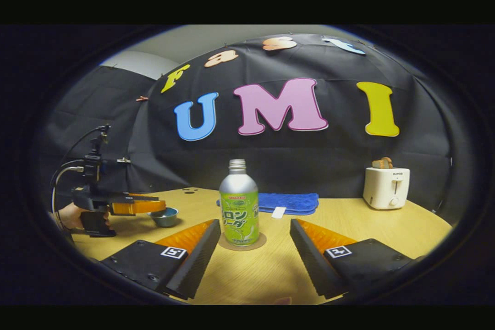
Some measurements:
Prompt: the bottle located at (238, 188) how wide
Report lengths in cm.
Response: Looks like 6.4 centimeters.

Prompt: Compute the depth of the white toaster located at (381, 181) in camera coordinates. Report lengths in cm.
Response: The camera is 30.8 centimeters from the white toaster located at (381, 181).

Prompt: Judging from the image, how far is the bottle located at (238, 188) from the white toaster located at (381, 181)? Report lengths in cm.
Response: About 40.1 centimeters.

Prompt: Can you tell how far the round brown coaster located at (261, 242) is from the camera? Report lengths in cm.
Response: 26.6 centimeters, roughly.

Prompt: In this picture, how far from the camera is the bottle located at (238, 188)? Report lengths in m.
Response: Roughly 0.228 meters.

